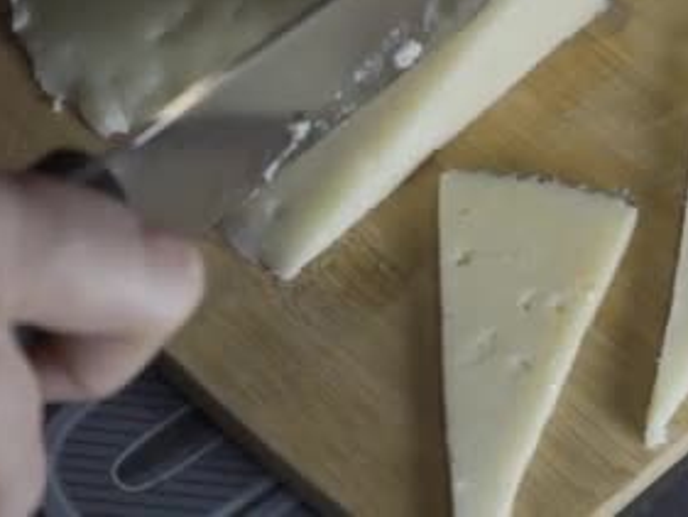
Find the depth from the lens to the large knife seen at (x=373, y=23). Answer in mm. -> 802 millimetres or so.
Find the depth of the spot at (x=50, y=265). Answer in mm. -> 632 millimetres or so.
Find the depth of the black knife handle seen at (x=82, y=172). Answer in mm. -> 697 millimetres or so.
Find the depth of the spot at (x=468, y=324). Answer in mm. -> 792 millimetres or so.
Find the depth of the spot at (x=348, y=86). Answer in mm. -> 809 millimetres or so.
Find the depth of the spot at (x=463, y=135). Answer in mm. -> 840 millimetres or so.
